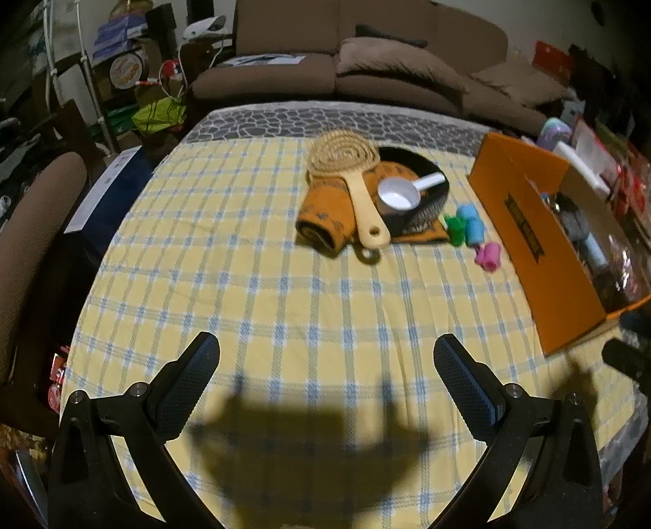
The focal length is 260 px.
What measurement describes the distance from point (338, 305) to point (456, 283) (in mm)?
128

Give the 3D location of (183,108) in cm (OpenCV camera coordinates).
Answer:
(-67.5, -73.6, 92.2)

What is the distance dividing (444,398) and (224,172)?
0.376 metres

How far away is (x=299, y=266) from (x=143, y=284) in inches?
6.63

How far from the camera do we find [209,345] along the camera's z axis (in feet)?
0.308

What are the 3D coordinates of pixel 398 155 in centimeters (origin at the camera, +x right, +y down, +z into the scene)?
(9.7, -14.7, 31.5)

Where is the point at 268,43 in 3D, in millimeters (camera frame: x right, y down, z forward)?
(-323, -1240, 1025)

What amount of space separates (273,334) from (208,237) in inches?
5.31

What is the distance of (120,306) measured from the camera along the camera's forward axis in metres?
0.204

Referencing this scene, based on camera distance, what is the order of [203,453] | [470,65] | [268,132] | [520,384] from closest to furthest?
[203,453] < [520,384] < [268,132] < [470,65]

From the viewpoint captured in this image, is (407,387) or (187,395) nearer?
(187,395)

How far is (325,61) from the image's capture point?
871mm

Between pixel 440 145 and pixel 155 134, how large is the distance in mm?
1270

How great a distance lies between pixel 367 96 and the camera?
2.774ft

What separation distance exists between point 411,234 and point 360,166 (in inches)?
3.70

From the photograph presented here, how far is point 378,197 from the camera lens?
0.254m

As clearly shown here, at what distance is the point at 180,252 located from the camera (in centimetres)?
24.8

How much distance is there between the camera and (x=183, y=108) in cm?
92.1

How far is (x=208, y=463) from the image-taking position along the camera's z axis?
0.447 feet

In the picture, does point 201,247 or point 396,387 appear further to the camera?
point 201,247

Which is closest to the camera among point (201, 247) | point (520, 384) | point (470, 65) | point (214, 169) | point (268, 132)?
point (520, 384)

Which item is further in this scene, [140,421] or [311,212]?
[311,212]

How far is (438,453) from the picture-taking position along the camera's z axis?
0.146m
